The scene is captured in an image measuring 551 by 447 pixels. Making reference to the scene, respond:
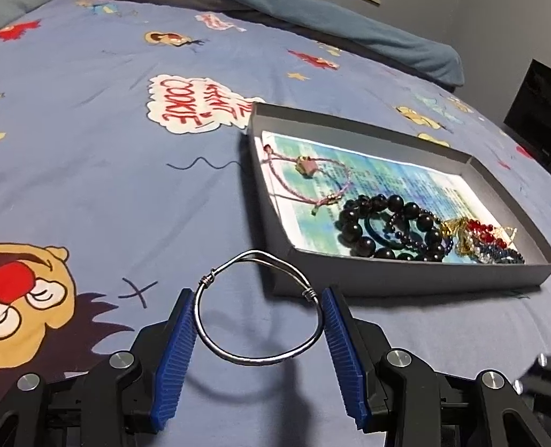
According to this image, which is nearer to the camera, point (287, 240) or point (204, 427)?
point (204, 427)

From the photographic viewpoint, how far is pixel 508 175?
515mm

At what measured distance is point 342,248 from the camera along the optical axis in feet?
0.706

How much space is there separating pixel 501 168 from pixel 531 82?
137.5 centimetres

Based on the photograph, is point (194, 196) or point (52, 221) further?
point (194, 196)

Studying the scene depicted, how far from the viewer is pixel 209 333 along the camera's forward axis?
0.471 ft

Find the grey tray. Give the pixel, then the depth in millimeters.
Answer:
(417, 280), 185 millimeters

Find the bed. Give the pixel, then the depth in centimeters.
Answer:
[48, 194], 16.8 centimeters

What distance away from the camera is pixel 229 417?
0.370ft

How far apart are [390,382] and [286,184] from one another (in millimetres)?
195

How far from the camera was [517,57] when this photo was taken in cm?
148.5

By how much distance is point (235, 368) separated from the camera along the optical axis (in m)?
0.133

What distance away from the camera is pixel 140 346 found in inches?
3.35

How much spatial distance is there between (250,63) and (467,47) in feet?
7.430

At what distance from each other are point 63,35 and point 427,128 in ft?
2.130

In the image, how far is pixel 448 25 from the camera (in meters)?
2.055

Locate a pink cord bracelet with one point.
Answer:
(305, 178)

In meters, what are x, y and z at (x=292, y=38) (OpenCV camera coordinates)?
(0.054, -0.547, 0.870)

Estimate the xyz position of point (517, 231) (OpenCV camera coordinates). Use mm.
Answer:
(269, 10, 295)

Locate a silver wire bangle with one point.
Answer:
[259, 309]
